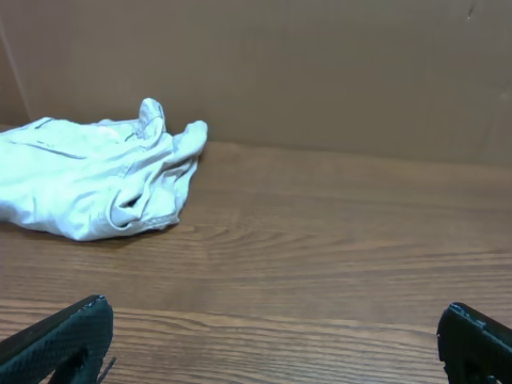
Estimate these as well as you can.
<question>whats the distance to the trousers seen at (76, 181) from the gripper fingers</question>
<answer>14.2 in</answer>
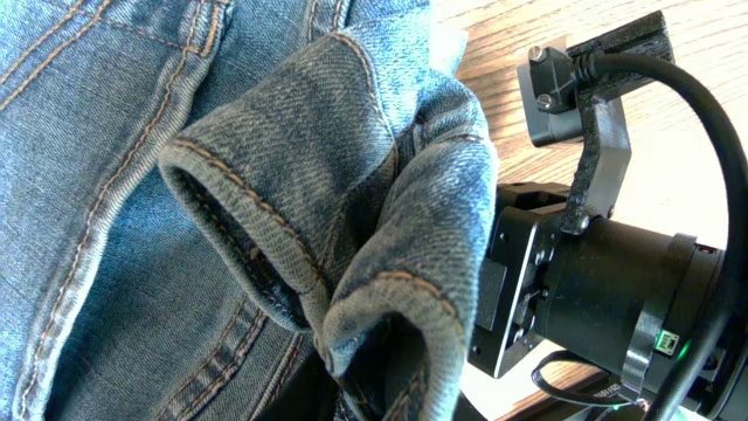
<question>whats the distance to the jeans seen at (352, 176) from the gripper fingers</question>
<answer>1.8 in</answer>
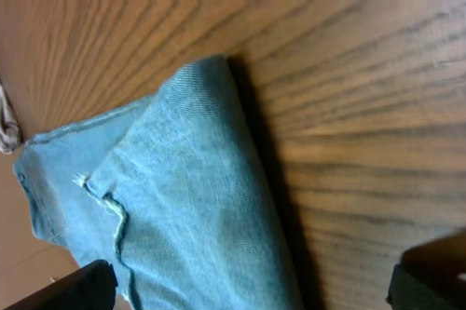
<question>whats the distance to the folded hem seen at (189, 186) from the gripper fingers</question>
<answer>2.4 in</answer>
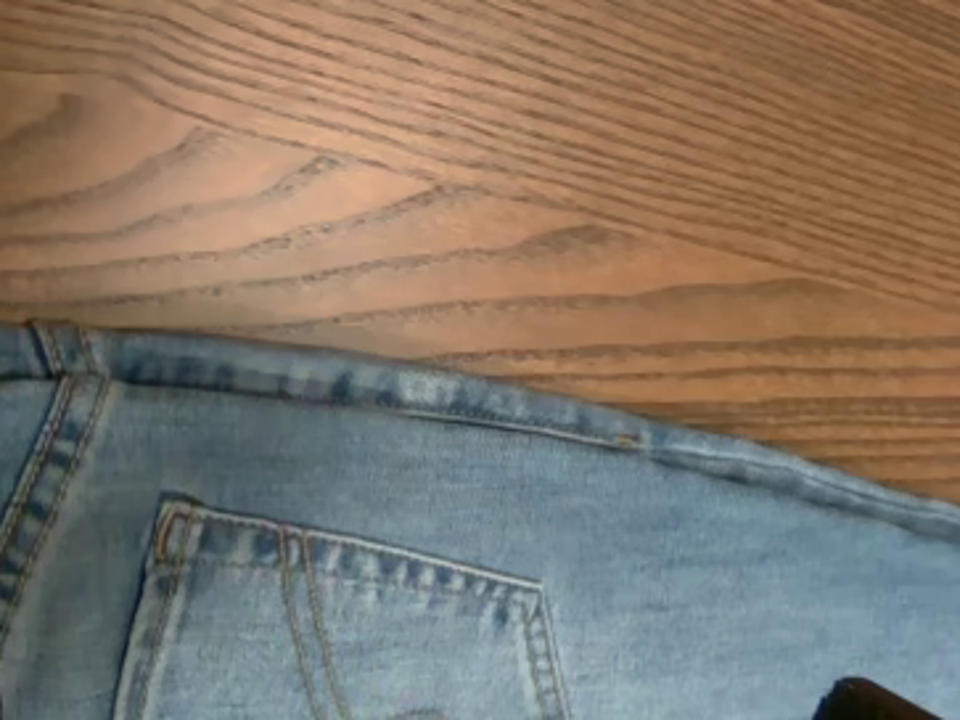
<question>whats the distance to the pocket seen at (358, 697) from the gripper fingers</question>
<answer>6.2 in</answer>
